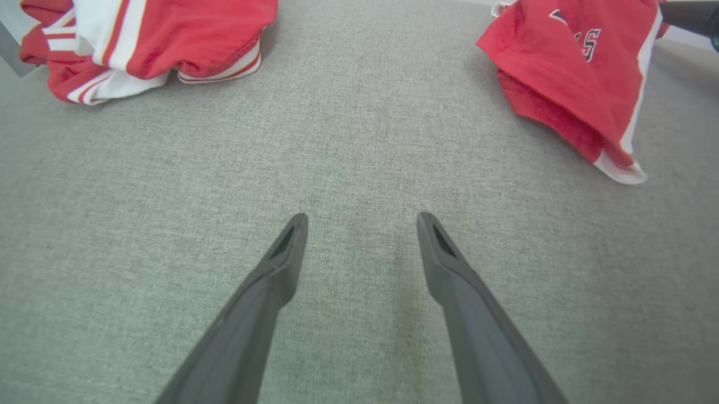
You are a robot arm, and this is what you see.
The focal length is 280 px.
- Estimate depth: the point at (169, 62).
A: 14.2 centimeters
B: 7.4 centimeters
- A
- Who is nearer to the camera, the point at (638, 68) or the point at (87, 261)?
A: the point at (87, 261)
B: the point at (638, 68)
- A
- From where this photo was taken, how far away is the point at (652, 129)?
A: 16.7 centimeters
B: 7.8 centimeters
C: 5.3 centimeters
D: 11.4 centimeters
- A
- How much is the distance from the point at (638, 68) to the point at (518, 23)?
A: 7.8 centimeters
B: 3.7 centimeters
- A
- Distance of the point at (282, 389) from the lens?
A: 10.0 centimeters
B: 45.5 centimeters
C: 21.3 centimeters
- A
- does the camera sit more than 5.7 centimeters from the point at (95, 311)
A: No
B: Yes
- B
